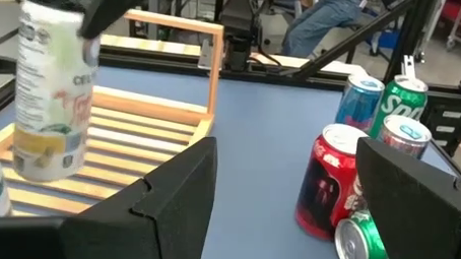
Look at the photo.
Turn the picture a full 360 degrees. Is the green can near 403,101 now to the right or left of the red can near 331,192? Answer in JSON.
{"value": "right"}
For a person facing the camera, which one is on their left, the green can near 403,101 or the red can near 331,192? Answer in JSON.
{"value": "the green can"}
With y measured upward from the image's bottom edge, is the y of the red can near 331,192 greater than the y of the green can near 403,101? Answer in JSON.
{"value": "no"}
